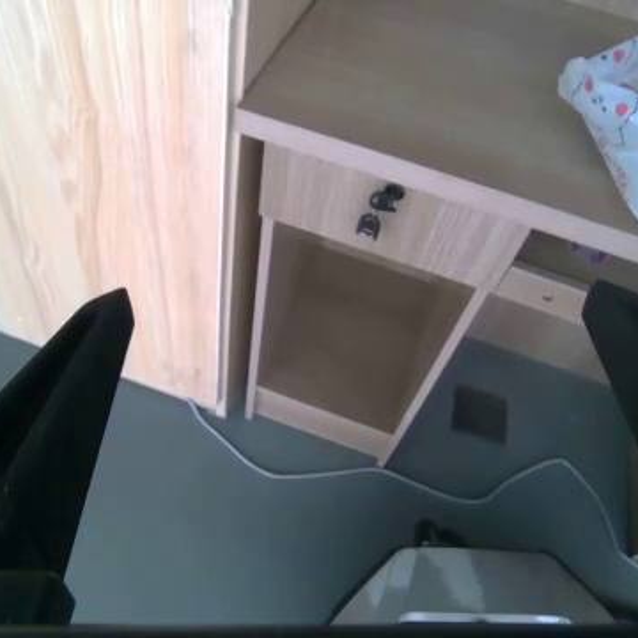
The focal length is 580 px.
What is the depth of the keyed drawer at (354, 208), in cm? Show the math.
Actual size ≈ 26.1 cm
Opposite edges: (263, 179), (492, 254)
Size in pixels = √((492 - 263)² + (254 - 179)²) = 241 px
Distance = focal length × actual size / size in pixels = 580 × 26.1 / 241 = 62.8 cm
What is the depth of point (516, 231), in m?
0.588
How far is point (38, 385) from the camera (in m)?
0.101
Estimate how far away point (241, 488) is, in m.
1.038
